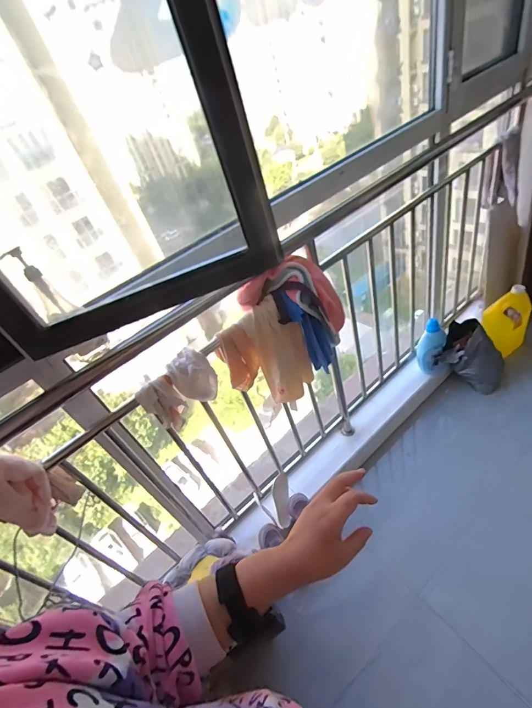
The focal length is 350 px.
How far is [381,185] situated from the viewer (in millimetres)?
1163

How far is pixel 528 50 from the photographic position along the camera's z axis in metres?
1.468

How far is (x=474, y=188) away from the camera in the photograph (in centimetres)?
167.4

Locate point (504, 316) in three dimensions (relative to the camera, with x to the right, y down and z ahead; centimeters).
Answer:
(122.8, -19.4, 180.2)

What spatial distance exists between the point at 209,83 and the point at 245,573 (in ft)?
2.236

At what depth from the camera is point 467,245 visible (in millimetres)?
1887

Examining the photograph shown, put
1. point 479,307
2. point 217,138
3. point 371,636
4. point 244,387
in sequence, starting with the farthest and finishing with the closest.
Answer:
point 479,307 > point 371,636 > point 244,387 > point 217,138

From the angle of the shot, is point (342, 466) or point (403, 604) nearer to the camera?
point (403, 604)

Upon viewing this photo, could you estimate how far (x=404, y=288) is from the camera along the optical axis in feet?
5.600

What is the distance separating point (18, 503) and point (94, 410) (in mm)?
331

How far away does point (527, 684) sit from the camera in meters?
1.063

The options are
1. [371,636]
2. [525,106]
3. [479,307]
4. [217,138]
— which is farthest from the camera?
[479,307]

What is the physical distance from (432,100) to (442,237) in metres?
0.589

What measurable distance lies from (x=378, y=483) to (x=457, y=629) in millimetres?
964

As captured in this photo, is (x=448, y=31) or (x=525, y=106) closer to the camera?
(x=448, y=31)

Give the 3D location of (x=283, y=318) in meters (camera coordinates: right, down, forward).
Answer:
(0.054, -0.111, 1.094)

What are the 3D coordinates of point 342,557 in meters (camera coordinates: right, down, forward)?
(0.090, 0.240, 0.412)

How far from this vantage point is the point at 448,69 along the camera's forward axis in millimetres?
1229

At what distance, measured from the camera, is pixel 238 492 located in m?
1.737

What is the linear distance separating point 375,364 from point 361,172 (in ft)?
3.126

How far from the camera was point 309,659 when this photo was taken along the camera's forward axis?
1197 millimetres

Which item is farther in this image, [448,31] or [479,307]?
[479,307]

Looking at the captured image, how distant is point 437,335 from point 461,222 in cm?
56.7
